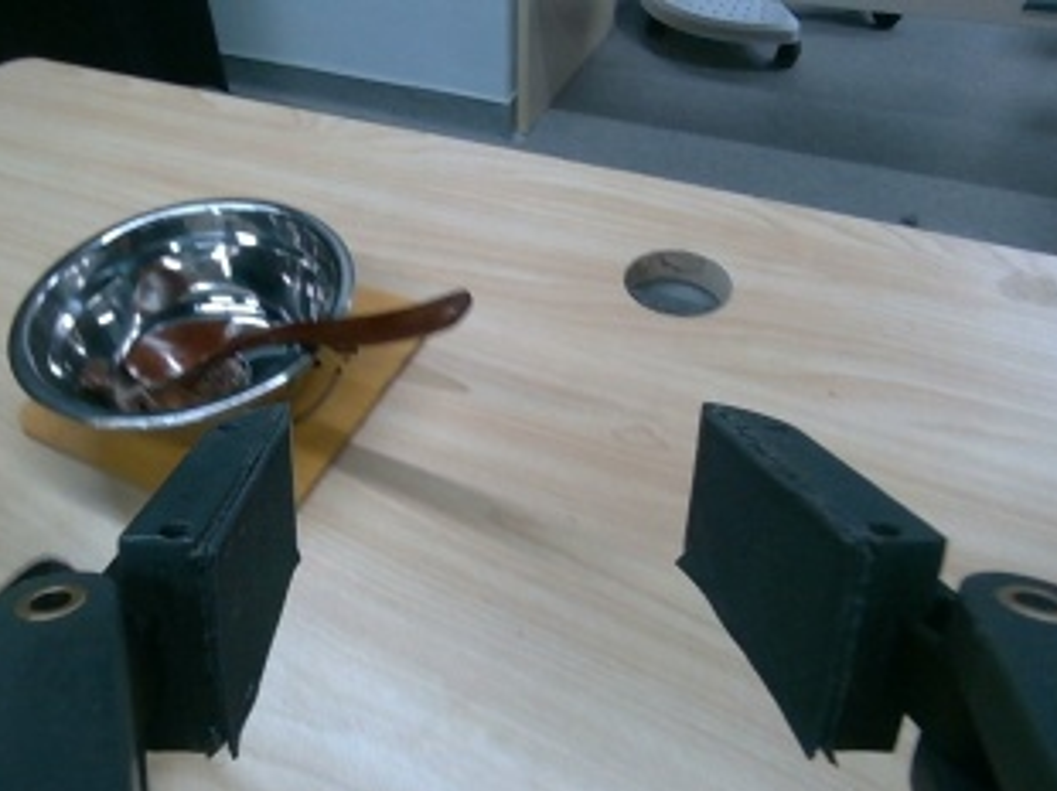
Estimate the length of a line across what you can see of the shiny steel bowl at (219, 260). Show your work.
Physical span ~ 13.1 cm
Opposite edges: (16, 368), (350, 261)
Apparent span = sqrt((350 - 16)**2 + (368 - 261)**2) = 351 px
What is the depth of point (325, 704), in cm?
23.1
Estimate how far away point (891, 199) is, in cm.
134.3
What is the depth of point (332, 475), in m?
0.291
